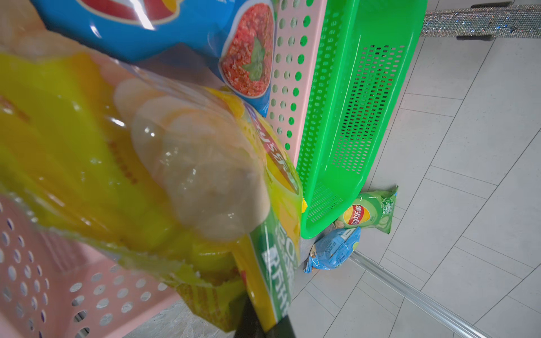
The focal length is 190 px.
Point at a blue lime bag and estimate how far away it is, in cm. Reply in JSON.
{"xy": [331, 250], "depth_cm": 61.3}
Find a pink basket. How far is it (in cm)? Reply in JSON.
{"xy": [70, 295], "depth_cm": 17.8}
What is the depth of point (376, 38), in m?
0.363
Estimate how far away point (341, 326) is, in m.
0.567
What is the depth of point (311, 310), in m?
0.597
